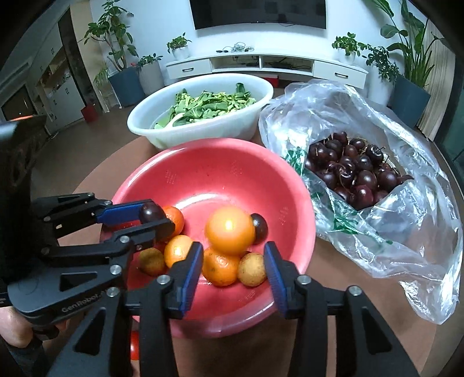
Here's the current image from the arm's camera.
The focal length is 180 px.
- width of the orange at column 229, row 230: 1.4 in.
- camera-to-dark plum at column 260, row 224 distance: 6.0 in.
- the orange at column 229, row 230 observed depth: 4.7 in.
- camera range to the red bowl: 7.8 in.
